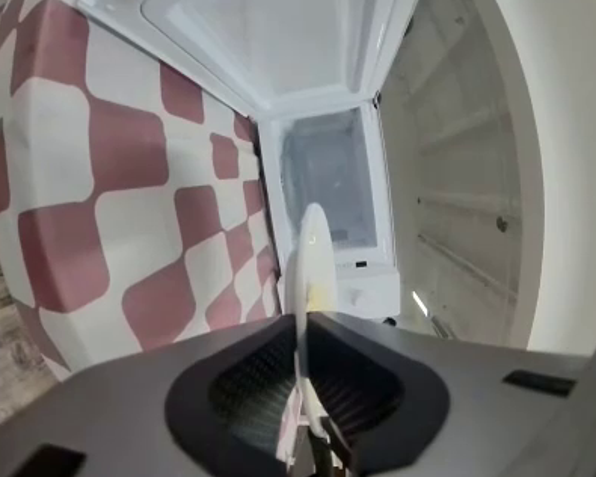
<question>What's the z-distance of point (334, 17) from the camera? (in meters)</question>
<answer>Depth: 0.148 meters.</answer>
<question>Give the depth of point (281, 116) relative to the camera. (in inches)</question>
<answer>15.2 inches or so.</answer>
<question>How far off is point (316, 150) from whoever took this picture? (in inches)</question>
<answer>20.6 inches or so.</answer>
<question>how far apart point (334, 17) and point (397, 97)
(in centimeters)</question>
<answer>I get 546.6 centimeters.</answer>
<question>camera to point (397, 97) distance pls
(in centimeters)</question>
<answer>Depth: 423.1 centimeters.</answer>
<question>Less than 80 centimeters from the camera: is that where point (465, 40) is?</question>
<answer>No</answer>
